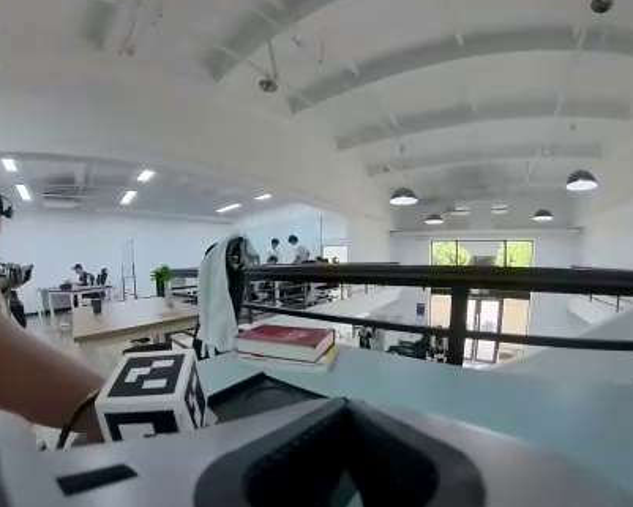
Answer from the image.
[request] So is point (177, 259) further from the camera than 9.3 m, would you say? Reply YES or NO.
[reply] NO
[request] So is point (310, 150) further from the camera than 3 m, would you say? Reply YES or NO.
[reply] YES
[request] So is point (486, 226) further from the camera than 10 m, would you say? Reply YES or NO.
[reply] NO
[request] So is point (237, 349) further from the camera than 1 m, would you say? Reply YES or NO.
[reply] NO
[request] So is point (411, 157) further from the camera than 10 m, would you say? Reply YES or NO.
[reply] NO
[request] So is point (355, 177) further from the camera than 10 m, would you say? Reply YES or NO.
[reply] NO
[request] Can you tell how far point (300, 174) is from the camera? Measure in m.
[reply] 4.35
[request] If I drew a straight line from point (310, 150) to point (486, 226), how long would it be? Measure in m.
[reply] 4.68
